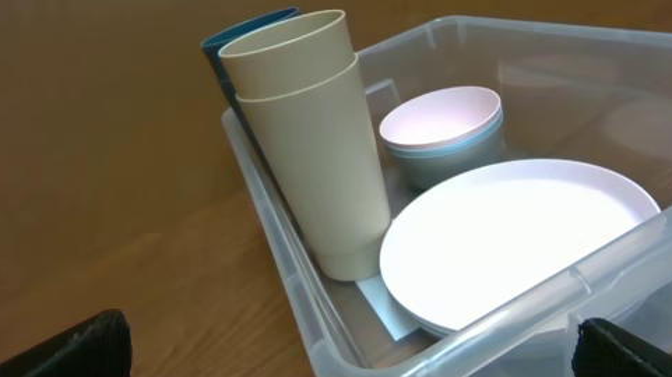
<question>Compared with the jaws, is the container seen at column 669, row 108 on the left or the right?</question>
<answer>To center on the container seen at column 669, row 108, the arm must translate right.</answer>
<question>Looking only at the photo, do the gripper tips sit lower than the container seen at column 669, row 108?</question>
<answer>Yep.</answer>
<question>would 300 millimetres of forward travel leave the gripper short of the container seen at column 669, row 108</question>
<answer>nope</answer>
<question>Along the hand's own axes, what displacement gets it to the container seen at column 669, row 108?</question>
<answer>The fingertips will meet the container seen at column 669, row 108 after a gripper-frame move of 208 millimetres to the right, 20 millimetres down and 217 millimetres forward.</answer>
